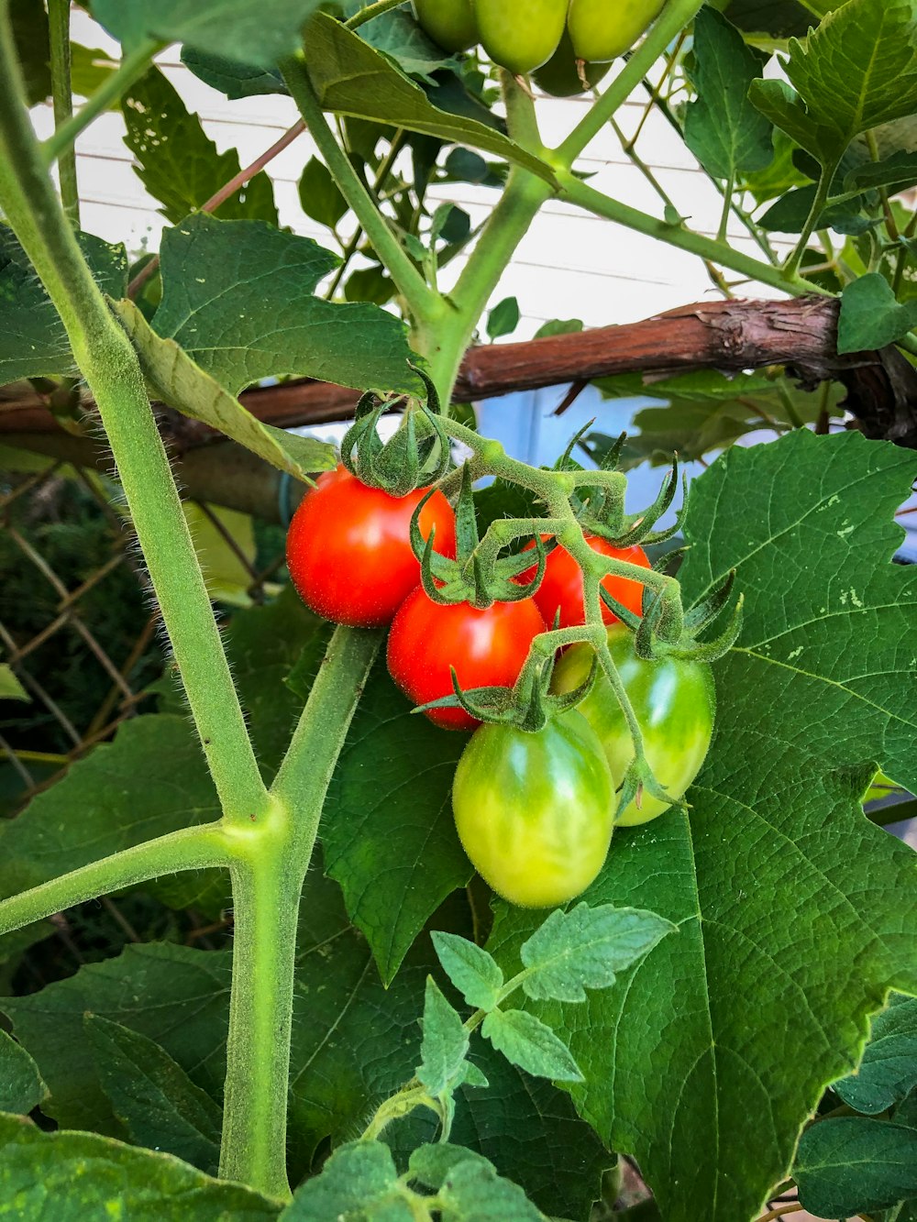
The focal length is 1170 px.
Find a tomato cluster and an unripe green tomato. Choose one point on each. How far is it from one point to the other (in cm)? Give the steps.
Tomato cluster: at (490, 646), depth ≈ 27.0 cm
Unripe green tomato: at (657, 715), depth ≈ 25.7 cm
Gap in the image plane ≈ 3.9 cm
Depth gap = 27.0 - 25.7 = 1.3 cm
Straight-line distance = √(gap in the image plane² + depth gap²) = √(3.9² + 1.3²) = 4.1 cm
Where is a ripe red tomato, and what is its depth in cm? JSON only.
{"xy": [359, 547], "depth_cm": 28.1}
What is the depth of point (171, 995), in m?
0.34
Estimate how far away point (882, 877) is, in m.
0.26
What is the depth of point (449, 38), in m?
0.33
